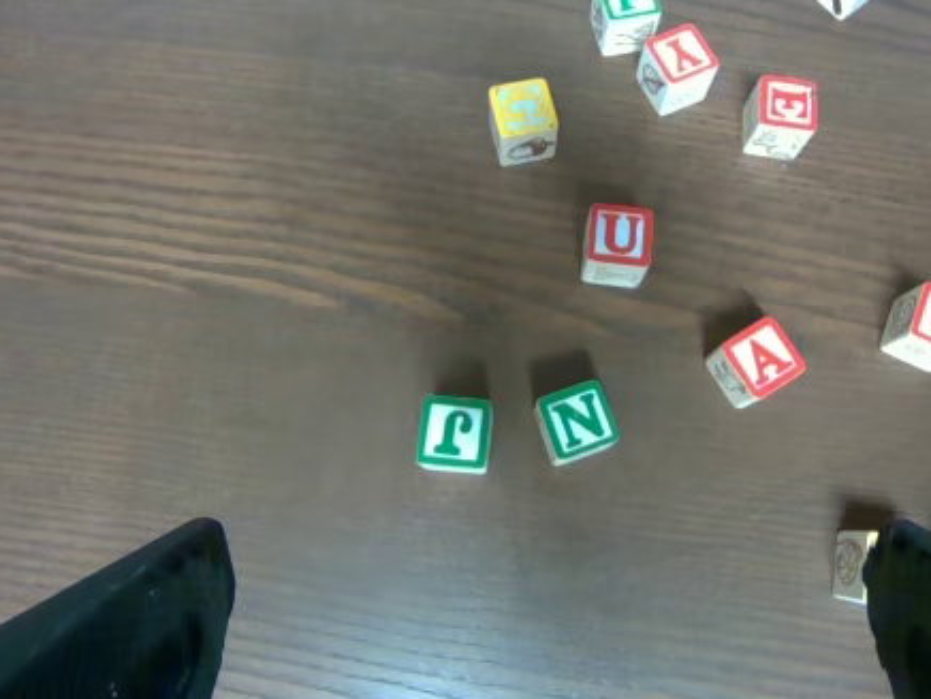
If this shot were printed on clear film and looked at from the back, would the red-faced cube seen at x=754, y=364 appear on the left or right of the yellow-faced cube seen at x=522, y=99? left
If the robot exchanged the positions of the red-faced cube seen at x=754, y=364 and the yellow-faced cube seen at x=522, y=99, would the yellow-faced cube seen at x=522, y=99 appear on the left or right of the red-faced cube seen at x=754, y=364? right
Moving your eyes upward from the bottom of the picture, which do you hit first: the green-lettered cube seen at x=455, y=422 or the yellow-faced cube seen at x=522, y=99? the green-lettered cube
